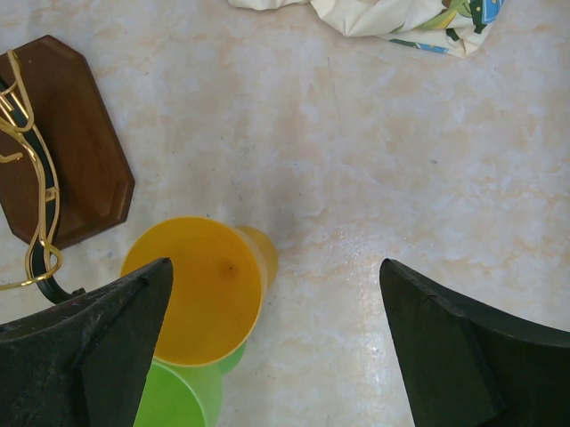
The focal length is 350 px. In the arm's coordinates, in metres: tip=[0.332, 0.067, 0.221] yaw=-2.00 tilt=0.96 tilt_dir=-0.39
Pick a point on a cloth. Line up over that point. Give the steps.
Cloth: at (451, 27)
Spot straight below the gripper: (289, 253)
Error right in the image ≈ 0.156 m
Error up in the image ≈ 0.220 m
Image right, in the arm's axes = (cos(yaw), sin(yaw)) = (cos(-2.00), sin(-2.00)) = (-0.416, -0.909)
Image up, in the arm's axes = (-sin(yaw), cos(yaw)) = (0.909, -0.416)
Move = error right · image right + error up · image up = 0.156 · (-0.416, -0.909) + 0.220 · (0.909, -0.416) = (0.135, -0.233) m
Goal = tip + move = (0.332, 0.067) + (0.135, -0.233) = (0.467, -0.166) m
Distance to move = √(0.135² + (-0.233)²) = 0.269 m
Lined up before moving (within 0.02 m)? 0.269 ≥ 0.02, so no
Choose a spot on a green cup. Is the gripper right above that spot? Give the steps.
Green cup: at (181, 396)
Spot straight below the gripper: (289, 253)
Error right in the image ≈ -0.057 m
Error up in the image ≈ -0.078 m
Image right, in the arm's axes = (cos(yaw), sin(yaw)) = (cos(-2.00), sin(-2.00)) = (-0.416, -0.909)
Image up, in the arm's axes = (-sin(yaw), cos(yaw)) = (0.909, -0.416)
Move = error right · image right + error up · image up = -0.057 · (-0.416, -0.909) + (-0.078) · (0.909, -0.416) = (-0.047, 0.084) m
Goal = tip + move = (0.332, 0.067) + (-0.047, 0.084) = (0.285, 0.151) m
Distance to move = √((-0.047)² + 0.084²) = 0.096 m
Lined up (within 0.02 m)? 0.096 ≥ 0.02, so no
